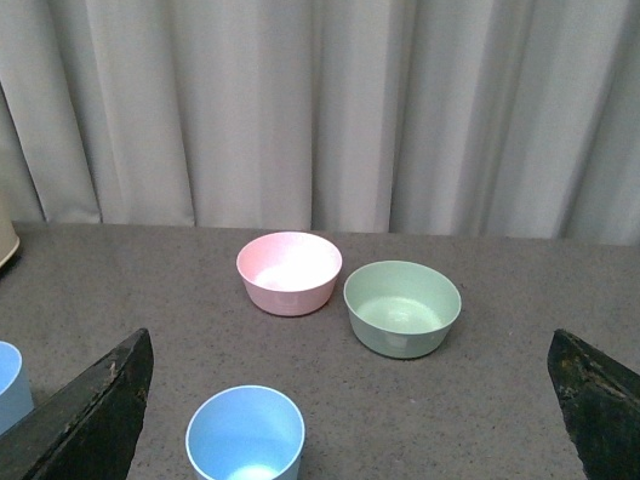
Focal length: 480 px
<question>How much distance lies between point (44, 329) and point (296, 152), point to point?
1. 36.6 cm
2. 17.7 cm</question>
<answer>1</answer>
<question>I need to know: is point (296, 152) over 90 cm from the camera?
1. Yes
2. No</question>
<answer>2</answer>
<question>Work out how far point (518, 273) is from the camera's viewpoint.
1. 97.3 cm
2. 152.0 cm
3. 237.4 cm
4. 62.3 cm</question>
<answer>4</answer>
